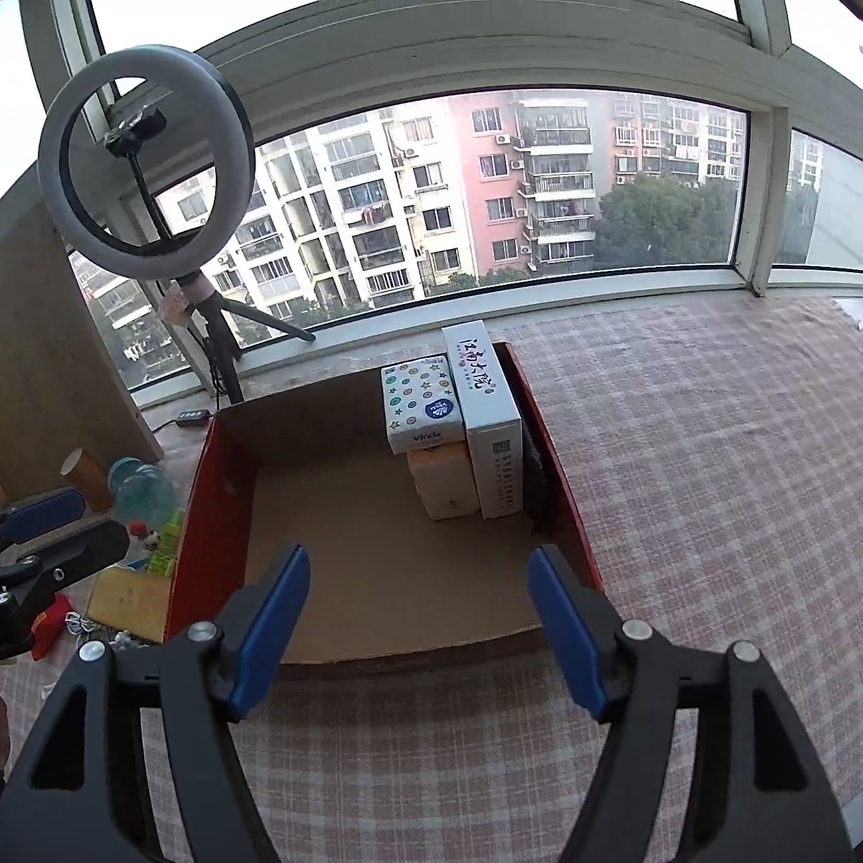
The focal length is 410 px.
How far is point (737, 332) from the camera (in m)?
0.429
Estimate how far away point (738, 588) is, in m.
0.246
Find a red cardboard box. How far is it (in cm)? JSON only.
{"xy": [205, 505], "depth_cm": 32.4}
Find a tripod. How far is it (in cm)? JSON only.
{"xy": [205, 313], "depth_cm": 39.5}
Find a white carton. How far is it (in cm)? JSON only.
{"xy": [484, 412], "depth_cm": 26.5}
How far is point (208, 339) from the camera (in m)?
0.414
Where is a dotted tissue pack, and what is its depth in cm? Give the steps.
Pixel: (421, 405)
Edge pixels: (384, 410), (457, 396)
Size in pixels = sqrt((457 - 384)^2 + (410 - 396)^2) = 74 px
Real size ≈ 5.3 cm
Distance = focal length * real size / size in pixels = 410 * 5.3 / 74 = 29.4 cm
